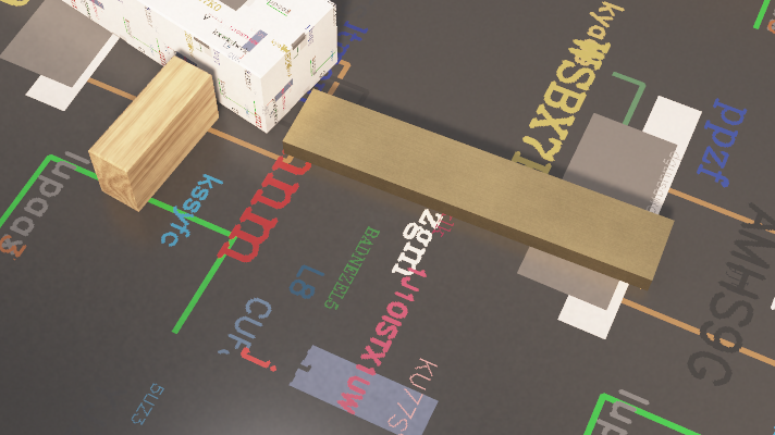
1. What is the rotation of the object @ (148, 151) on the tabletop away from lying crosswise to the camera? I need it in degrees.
58
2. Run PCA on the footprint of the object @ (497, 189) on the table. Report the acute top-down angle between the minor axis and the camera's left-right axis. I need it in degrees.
68
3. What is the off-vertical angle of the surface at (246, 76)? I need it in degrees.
1
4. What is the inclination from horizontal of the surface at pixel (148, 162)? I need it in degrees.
90
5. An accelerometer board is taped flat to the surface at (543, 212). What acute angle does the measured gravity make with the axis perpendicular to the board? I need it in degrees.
0
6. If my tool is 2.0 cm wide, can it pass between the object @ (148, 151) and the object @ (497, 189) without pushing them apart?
Yep.
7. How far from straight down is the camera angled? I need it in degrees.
31
